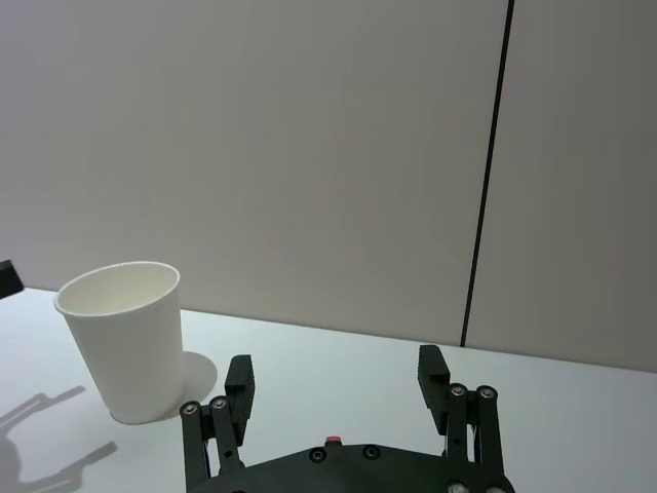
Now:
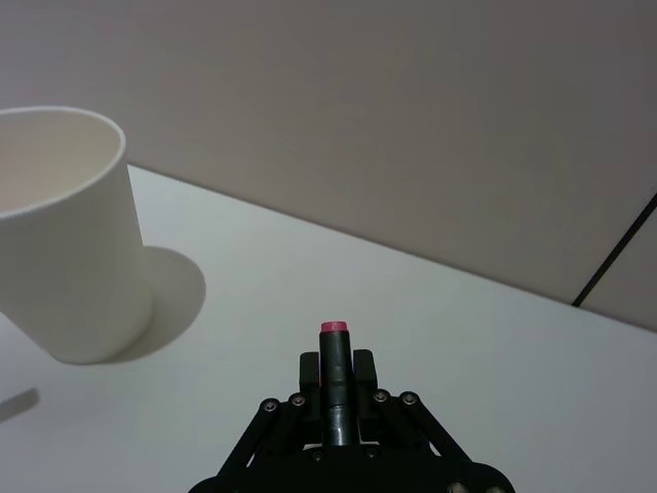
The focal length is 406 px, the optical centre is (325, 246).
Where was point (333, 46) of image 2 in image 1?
[284, 215]
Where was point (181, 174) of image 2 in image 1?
[188, 306]
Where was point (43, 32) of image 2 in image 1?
[100, 225]
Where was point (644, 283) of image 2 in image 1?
[489, 323]
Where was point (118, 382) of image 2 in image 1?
[167, 432]
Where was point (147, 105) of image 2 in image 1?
[167, 261]
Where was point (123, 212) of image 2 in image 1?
[179, 312]
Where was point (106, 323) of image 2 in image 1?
[163, 387]
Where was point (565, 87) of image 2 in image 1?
[405, 221]
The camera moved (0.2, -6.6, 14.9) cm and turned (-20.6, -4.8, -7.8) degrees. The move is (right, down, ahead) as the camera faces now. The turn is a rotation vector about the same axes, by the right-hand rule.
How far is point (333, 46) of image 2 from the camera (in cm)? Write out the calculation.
In image 1: (284, 215)
Lens distortion: small
Corrected for the turn = (284, 215) rotated by (20.6, 4.8, 7.8) degrees = (332, 54)
Parallax in y = 54 - 46 = 8 px, too small to triangulate
Depth ≈ 22.4 cm
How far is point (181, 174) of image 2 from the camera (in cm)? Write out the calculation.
In image 1: (188, 306)
Lens distortion: small
Corrected for the turn = (188, 306) rotated by (20.6, 4.8, 7.8) degrees = (226, 142)
Parallax in x = 226 - 181 = 45 px
Pixels from centre = 226 - 325 = -99 px
Depth = (focal length * move right - pixels from centre * move ahead) / parallax = (406 * 0.2 - (-99) * 14.9) / 45 = (81.2 - (-1475.1)) / 45 = 1556.3 / 45 = 34.6 cm
